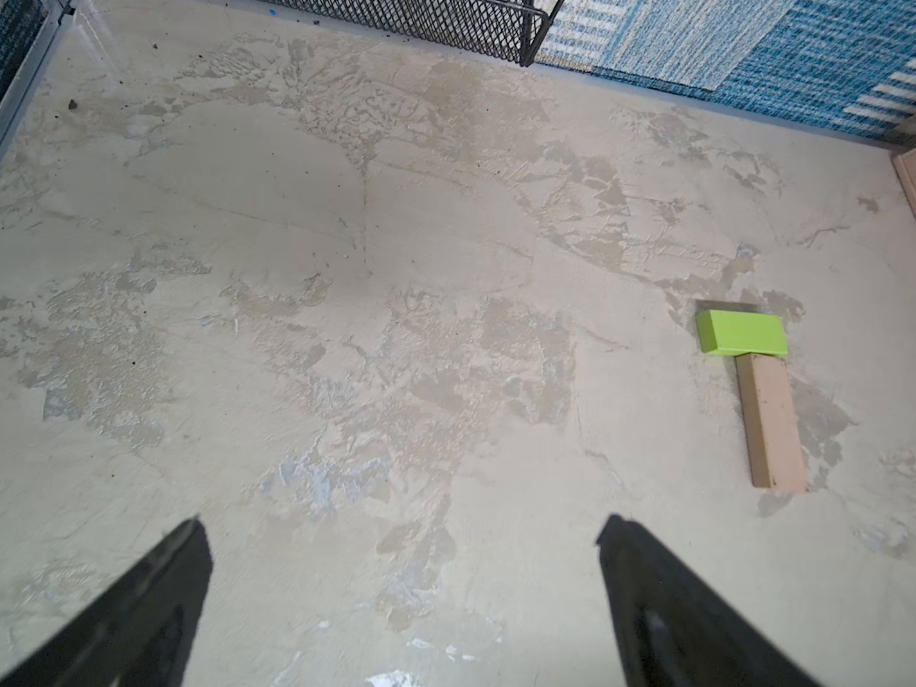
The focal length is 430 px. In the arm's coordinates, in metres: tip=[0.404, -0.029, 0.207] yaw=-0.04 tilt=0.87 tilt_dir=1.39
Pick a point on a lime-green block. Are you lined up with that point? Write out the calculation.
Lime-green block: pixel (733, 334)
Going straight down, the gripper lands at: (375, 509)
Offset right in the picture ≈ 0.265 m
Offset up in the picture ≈ 0.110 m
Picture right, in the arm's axes = (cos(yaw), sin(yaw)) = (cos(-0.04), sin(-0.04)) = (0.999, -0.040)
Picture up, in the arm's axes = (-sin(yaw), cos(yaw)) = (0.040, 0.999)
Move = offset right × picture right + offset up × picture up = 0.265 × (0.999, -0.040) + 0.110 × (0.040, 0.999) = (0.269, 0.099) m
Goal = tip + move = (0.404, -0.029) + (0.269, 0.099) = (0.673, 0.070) m
Length of the move = √(0.269² + 0.099²) = 0.287 m
Lined up (within 0.02 m)? 0.287 ≥ 0.02, so no
